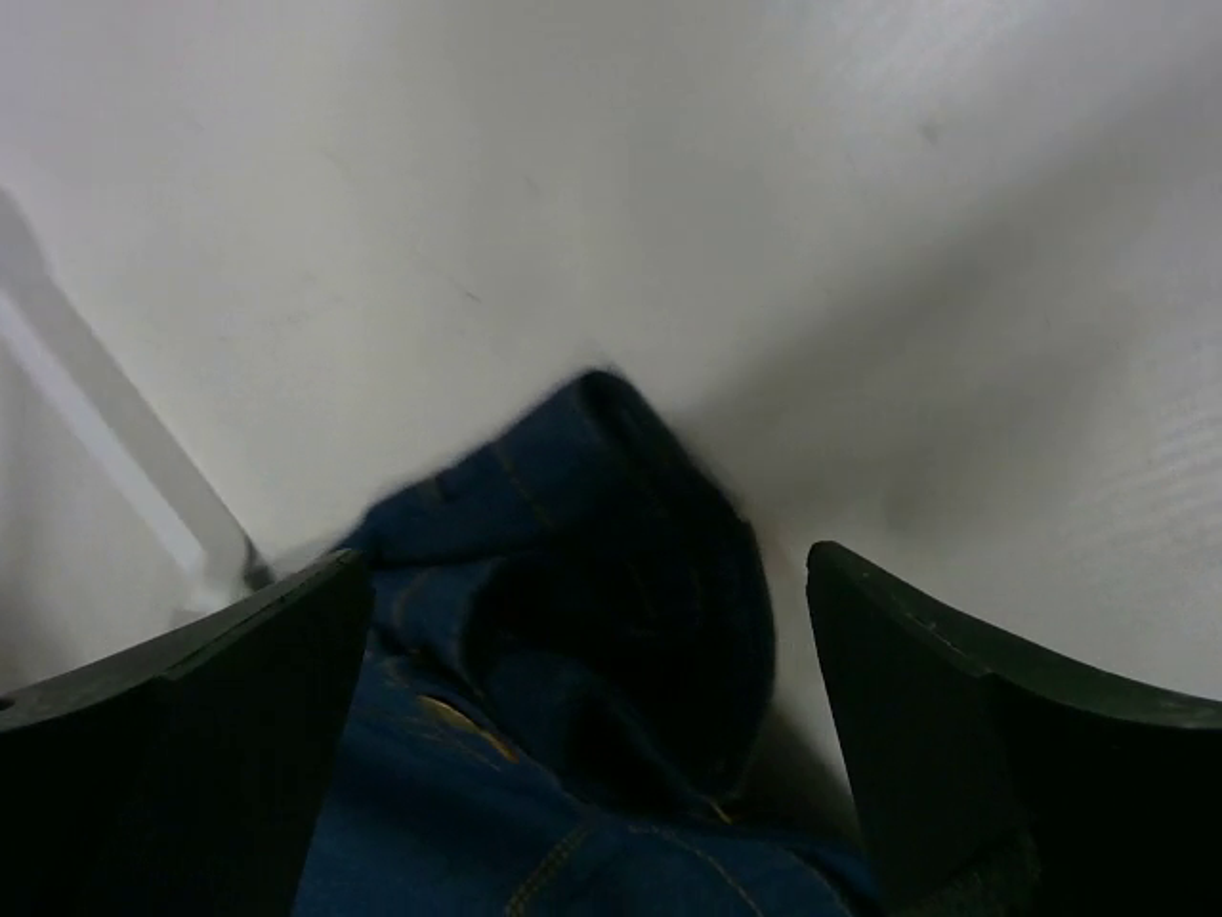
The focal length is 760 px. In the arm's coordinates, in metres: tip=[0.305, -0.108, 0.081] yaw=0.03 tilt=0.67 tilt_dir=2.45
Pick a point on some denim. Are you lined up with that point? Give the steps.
Denim: pixel (566, 682)
Where the gripper would land, going straight down: (713, 451)
Offset right in the image ≈ -0.027 m
Offset up in the image ≈ -0.063 m
Image right, in the arm's axes = (cos(yaw), sin(yaw)) = (cos(0.03), sin(0.03)) = (1.000, 0.030)
Image up, in the arm's axes = (-sin(yaw), cos(yaw)) = (-0.030, 1.000)
Move = offset right × image right + offset up × image up = -0.027 × (1.000, 0.030) + (-0.063) × (-0.030, 1.000) = (-0.025, -0.064) m
Goal = tip + move = (0.305, -0.108) + (-0.025, -0.064) = (0.280, -0.172) m
Distance to move = √((-0.025)² + (-0.064)²) = 0.069 m
Lined up (within 0.02 m)? 0.069 ≥ 0.02, so no
